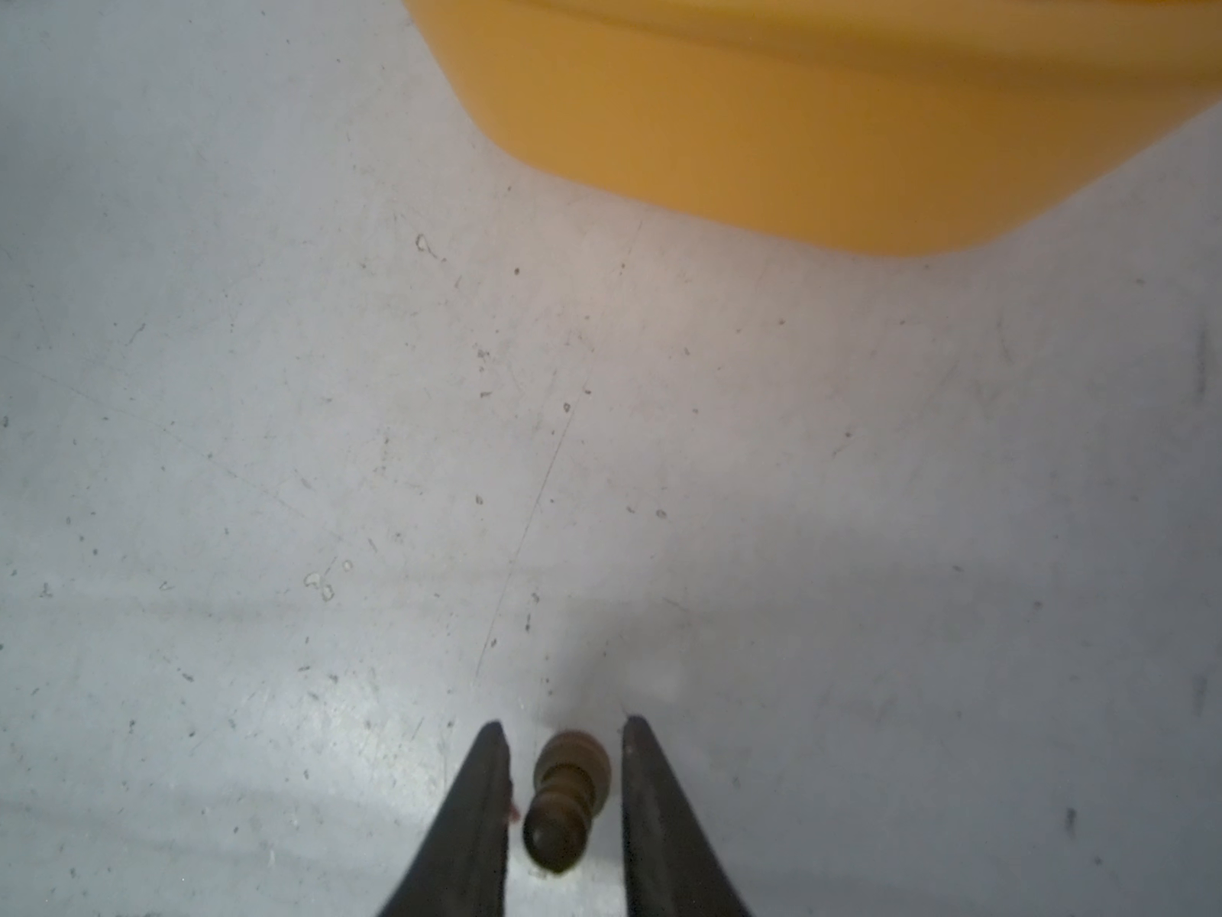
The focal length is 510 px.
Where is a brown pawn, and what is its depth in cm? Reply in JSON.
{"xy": [573, 769], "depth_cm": 10.1}
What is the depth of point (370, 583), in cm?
12.4
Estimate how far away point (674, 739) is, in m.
0.109
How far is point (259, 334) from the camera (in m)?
0.136
